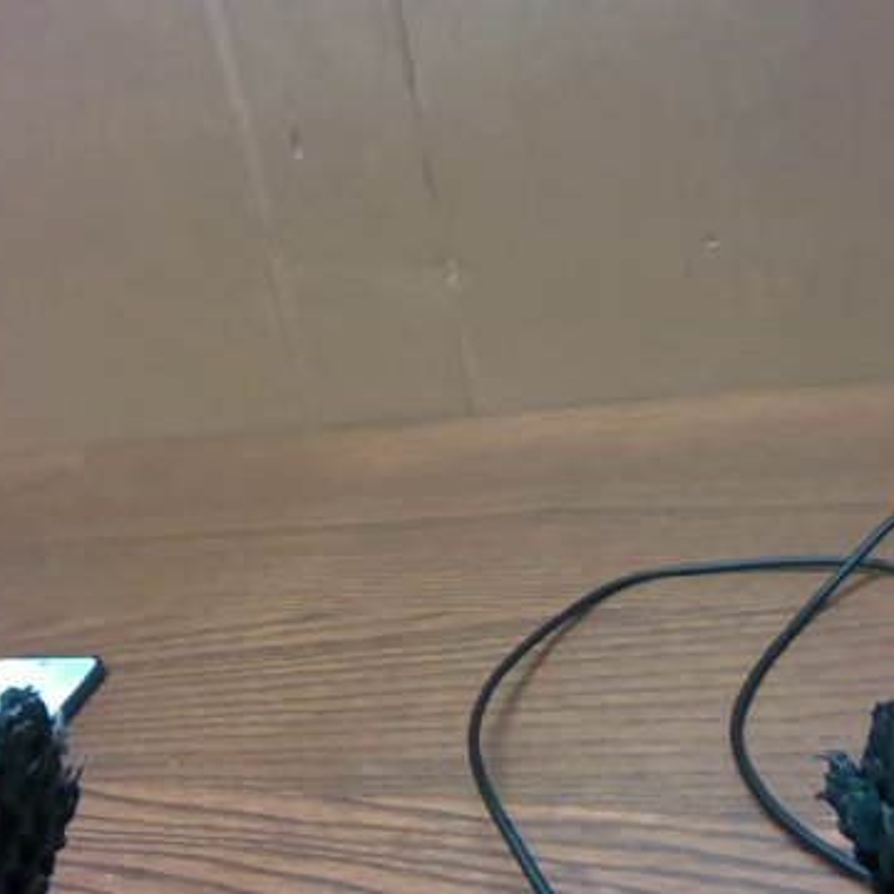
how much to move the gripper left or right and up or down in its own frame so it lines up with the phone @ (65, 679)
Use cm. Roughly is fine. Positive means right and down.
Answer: [-22, 22]
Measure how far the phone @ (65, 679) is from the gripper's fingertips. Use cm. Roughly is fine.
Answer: 40
